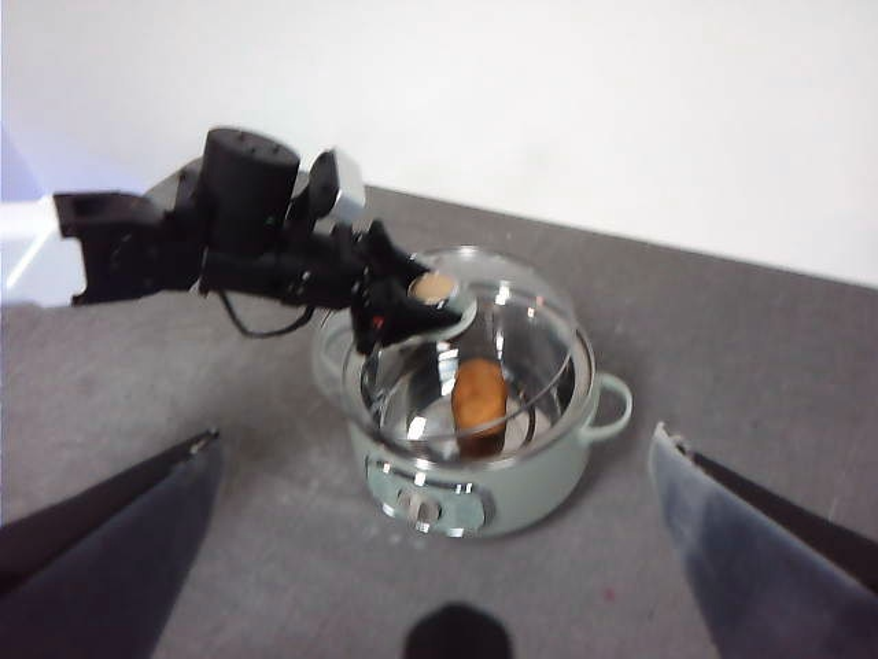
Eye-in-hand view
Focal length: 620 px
**Distance between end-effector fingertips and the pot at (453,488)? Round it.**
The pot at (453,488) is 15 inches away.

